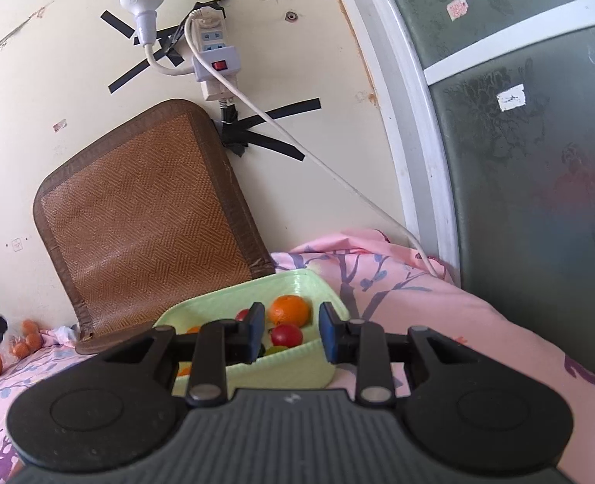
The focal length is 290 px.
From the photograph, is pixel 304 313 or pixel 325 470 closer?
pixel 325 470

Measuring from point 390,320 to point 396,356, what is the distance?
0.176 meters

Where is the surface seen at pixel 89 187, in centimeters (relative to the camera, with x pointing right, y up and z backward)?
(-33.9, 8.9, -37.7)

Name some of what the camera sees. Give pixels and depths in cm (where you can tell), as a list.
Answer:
- mat [142,232]: 40.5 cm
- red fruit [286,335]: 24.0 cm
- sheet [471,321]: 20.7 cm
- power strip [216,61]
- bowl [297,370]: 17.4 cm

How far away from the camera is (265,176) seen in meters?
0.440

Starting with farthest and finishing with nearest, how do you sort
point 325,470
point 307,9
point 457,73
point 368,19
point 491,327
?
point 307,9 → point 368,19 → point 457,73 → point 491,327 → point 325,470

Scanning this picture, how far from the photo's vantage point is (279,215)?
1.493ft

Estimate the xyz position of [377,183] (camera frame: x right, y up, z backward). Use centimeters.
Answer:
(13.5, 9.9, -47.0)

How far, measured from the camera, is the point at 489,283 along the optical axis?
33.0 cm

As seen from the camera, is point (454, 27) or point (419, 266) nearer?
point (454, 27)

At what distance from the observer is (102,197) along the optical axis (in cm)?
38.7

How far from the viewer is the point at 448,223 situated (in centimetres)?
37.2

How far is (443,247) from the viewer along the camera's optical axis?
39.8 centimetres

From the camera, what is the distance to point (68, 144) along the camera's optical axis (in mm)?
370

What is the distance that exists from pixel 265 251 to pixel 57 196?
38.6cm

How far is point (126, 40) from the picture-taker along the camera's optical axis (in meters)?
0.349

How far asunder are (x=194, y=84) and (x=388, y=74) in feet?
1.007

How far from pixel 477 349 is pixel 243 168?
38.9cm
